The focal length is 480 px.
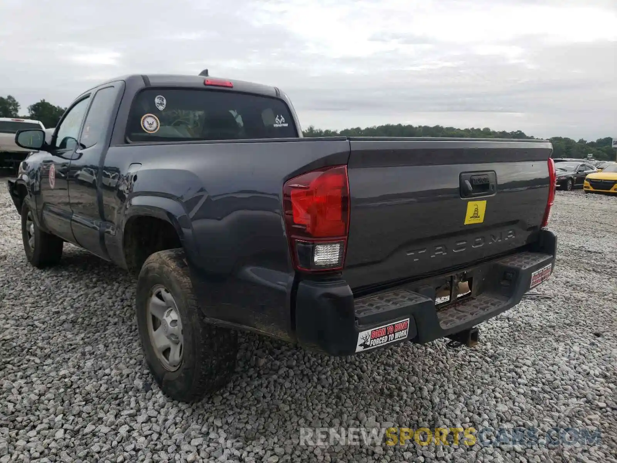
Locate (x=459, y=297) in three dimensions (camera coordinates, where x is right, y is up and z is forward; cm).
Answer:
(87, -38, 277)

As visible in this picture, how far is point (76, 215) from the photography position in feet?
12.8

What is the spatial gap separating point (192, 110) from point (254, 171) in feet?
6.03

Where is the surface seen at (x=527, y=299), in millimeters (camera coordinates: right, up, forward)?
(2211, -687, 4859)

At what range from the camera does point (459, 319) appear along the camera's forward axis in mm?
2543

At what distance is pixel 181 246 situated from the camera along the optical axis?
300 cm

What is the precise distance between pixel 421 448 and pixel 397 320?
0.83m

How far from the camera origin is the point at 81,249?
20.9 ft

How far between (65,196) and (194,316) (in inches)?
90.8

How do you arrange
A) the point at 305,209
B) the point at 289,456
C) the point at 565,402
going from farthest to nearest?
the point at 565,402, the point at 289,456, the point at 305,209

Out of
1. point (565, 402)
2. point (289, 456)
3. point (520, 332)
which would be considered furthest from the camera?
point (520, 332)

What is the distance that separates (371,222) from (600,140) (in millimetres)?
47550

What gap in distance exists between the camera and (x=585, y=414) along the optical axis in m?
2.84

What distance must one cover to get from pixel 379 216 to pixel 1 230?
789 cm

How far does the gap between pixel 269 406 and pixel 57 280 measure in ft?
10.5

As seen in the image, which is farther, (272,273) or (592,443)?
(592,443)

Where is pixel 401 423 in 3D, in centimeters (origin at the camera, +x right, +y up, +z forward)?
(52, -108, 271)

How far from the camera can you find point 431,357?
3453mm

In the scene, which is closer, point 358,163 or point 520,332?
point 358,163

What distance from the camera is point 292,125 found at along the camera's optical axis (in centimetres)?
446

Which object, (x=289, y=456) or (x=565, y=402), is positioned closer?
(x=289, y=456)

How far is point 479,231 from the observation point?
8.86 ft

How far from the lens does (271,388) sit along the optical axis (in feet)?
9.82
